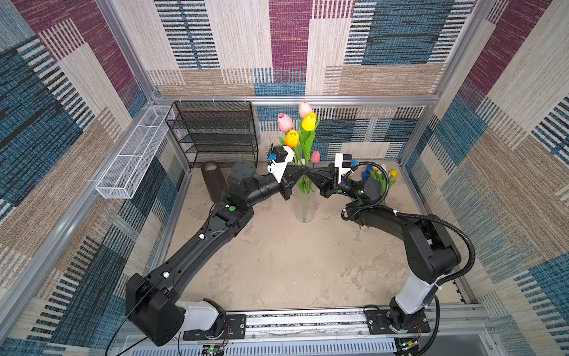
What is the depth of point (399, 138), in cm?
118.4
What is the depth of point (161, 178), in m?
1.017
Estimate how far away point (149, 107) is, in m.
0.907
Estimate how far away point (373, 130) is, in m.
1.151
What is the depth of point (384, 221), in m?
0.608
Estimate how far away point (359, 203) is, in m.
0.687
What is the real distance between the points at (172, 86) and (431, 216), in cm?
101.9
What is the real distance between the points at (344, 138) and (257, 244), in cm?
69.3
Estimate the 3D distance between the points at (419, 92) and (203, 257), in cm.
107.1
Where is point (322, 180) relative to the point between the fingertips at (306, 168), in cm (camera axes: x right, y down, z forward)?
5.5, 3.4, 5.4
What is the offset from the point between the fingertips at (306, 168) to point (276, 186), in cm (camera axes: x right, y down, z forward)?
-8.6, 5.2, -5.7
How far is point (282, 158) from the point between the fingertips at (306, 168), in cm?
12.5
